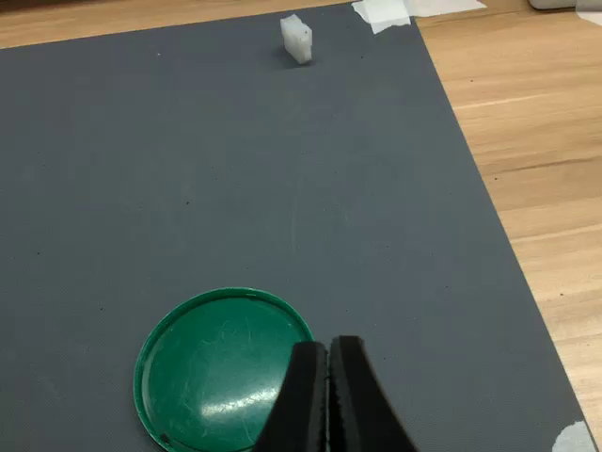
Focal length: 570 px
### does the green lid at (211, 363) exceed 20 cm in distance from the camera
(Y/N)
Y

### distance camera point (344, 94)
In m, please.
about 0.393 m

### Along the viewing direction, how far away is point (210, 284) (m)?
about 0.308 m

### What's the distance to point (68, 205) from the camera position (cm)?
about 34.7 cm

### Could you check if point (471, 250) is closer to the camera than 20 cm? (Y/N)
N

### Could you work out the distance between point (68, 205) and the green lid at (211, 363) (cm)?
about 14.2 cm

